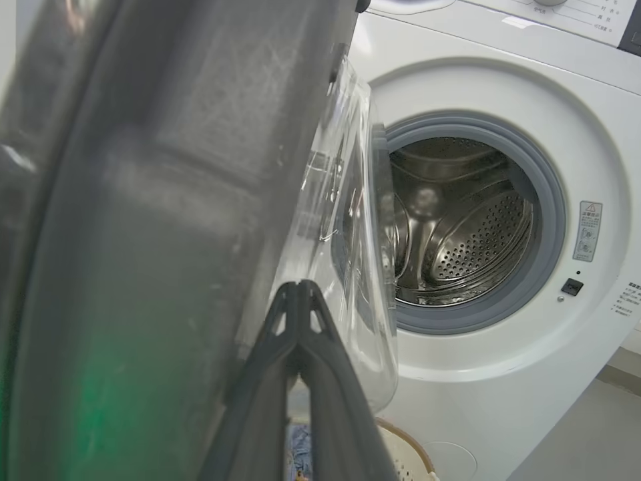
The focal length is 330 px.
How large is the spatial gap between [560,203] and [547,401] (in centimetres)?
28.9

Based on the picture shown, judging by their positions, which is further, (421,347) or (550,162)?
(421,347)

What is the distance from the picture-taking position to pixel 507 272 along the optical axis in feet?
1.602

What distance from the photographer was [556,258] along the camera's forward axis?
44.5cm

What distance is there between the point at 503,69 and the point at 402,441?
543mm

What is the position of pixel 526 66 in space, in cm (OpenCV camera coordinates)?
(23.4, -19.8, 37.3)

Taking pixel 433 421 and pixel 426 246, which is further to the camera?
pixel 426 246

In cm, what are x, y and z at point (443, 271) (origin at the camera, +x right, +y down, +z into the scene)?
(29.2, 7.6, 80.7)

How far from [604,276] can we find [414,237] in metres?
0.395

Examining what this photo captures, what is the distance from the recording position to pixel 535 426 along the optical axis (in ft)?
1.645

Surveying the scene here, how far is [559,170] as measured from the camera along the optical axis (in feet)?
1.355

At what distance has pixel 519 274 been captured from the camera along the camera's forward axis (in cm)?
47.0

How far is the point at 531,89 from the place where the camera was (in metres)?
0.387

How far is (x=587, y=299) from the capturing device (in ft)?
1.471

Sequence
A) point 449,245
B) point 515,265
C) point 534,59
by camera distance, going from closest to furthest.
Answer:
point 534,59 → point 515,265 → point 449,245

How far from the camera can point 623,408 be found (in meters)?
1.028

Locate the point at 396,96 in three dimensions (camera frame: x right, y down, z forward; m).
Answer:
(0.096, -0.184, 0.420)

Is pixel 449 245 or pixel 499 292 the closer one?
pixel 499 292

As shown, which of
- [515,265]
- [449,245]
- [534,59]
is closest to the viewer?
[534,59]

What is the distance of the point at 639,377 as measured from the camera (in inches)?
42.58

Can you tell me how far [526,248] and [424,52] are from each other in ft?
0.963

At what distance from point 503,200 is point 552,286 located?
0.305m

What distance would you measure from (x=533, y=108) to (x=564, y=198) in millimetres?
123
